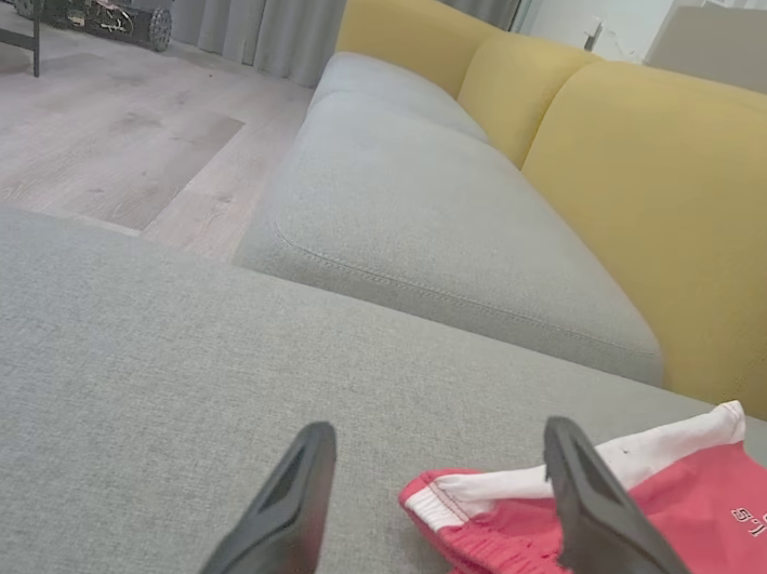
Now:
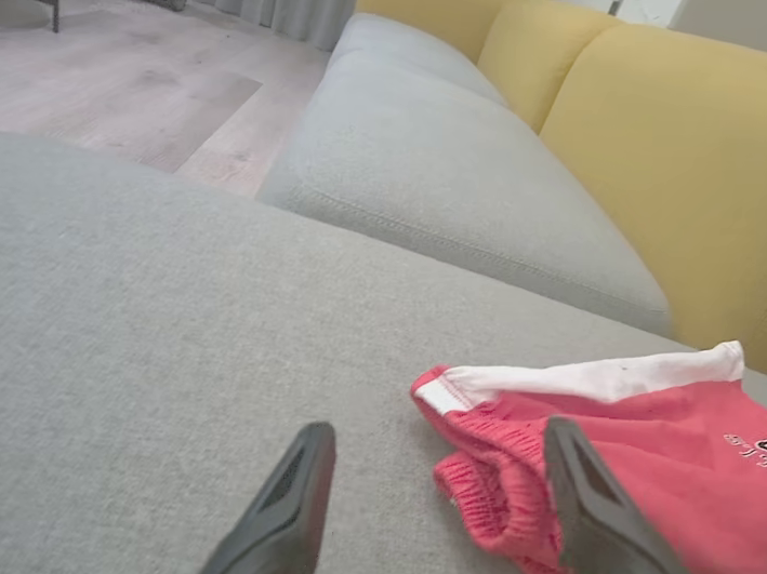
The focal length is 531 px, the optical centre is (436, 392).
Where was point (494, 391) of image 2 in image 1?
[491, 501]
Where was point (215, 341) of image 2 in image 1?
[186, 449]
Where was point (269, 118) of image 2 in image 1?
[253, 157]
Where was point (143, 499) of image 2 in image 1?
out of view
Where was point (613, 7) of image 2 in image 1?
[589, 42]
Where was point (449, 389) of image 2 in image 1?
[441, 499]
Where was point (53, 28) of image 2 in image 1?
[34, 73]
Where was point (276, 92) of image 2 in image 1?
[259, 130]
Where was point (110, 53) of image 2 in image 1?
[92, 96]
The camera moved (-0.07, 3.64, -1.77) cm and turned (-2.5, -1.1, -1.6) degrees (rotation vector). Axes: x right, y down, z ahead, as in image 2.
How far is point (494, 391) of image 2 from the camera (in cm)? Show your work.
In image 1: (491, 501)
Lens distortion: small
With the camera's turn undone = (491, 501) rotated by (2.5, 1.1, 1.6) degrees = (498, 479)
Parallax in y = 479 - 391 = 88 px
Pixels from centre = 479 - 392 = 87 px
Depth = (focal length * move down - pixels from centre * move ahead) / parallax = (531 * 3.64 - 87 * (-1.77)) / 88 = (1932.84 - (-153.99)) / 88 = 2086.83 / 88 = 23.7 cm
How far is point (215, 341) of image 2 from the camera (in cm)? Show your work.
In image 1: (186, 449)
Lens distortion: small
With the camera's turn undone = (186, 449) rotated by (2.5, 1.1, 1.6) degrees = (198, 418)
Parallax in y = 418 - 341 = 77 px
Pixels from centre = 418 - 392 = 26 px
Depth = (focal length * move down - pixels from centre * move ahead) / parallax = (531 * 3.64 - 26 * (-1.77)) / 77 = (1932.84 - (-46.02)) / 77 = 1978.86 / 77 = 25.7 cm
